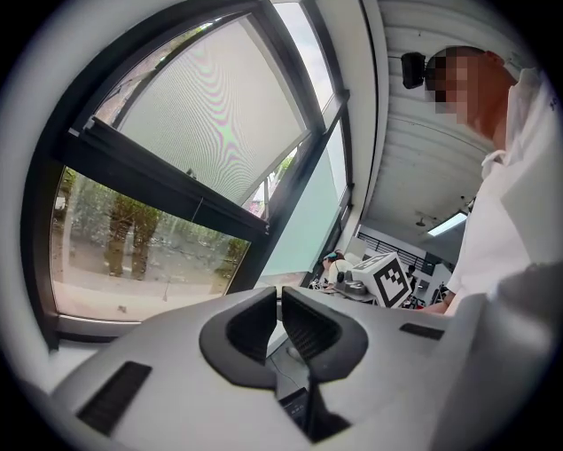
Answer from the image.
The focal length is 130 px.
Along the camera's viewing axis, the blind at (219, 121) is 0.51 meters out.
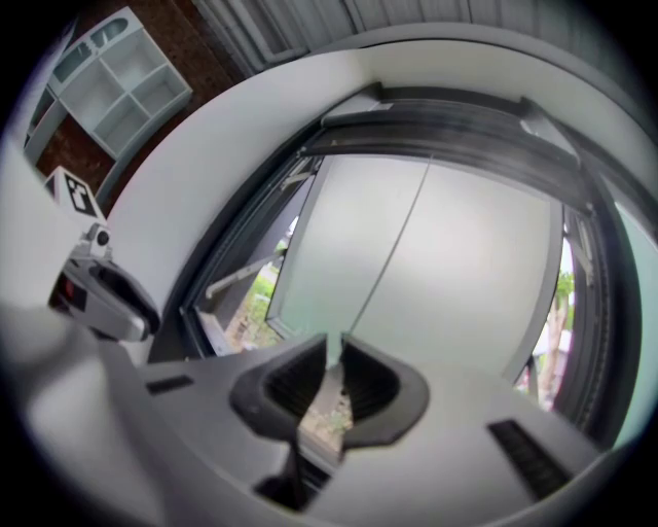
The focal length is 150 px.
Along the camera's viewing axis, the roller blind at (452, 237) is 0.35 meters out.
